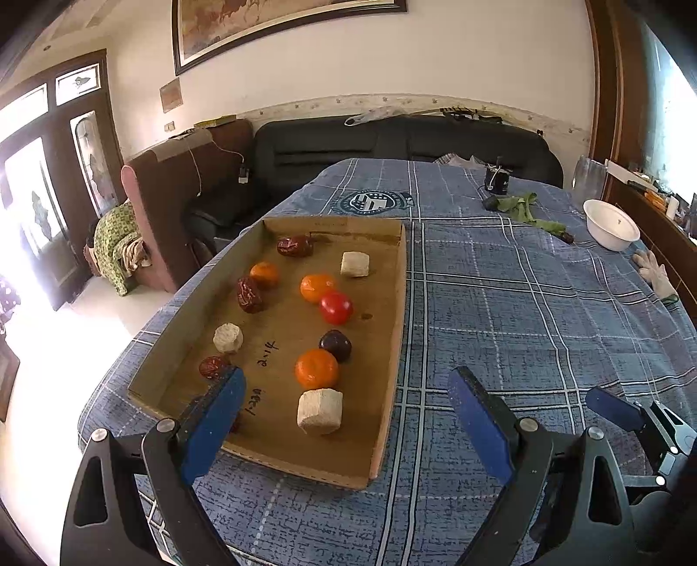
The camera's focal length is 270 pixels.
Question: So which is further, the spot at pixel (366, 408) or the spot at pixel (541, 106)?
Answer: spot at pixel (541, 106)

Question: Could you tell me how far apart the spot at pixel (263, 353) and the spot at pixel (499, 222) really are in cm? Digits only.
Answer: 39.5

Question: What is the distance between the camera and the spot at pixel (490, 216) in cm? Digits only.
Answer: 41.1

Question: Tell me if the spot at pixel (277, 106) is nearer to the camera than 300 cm. (yes/no)
Answer: yes

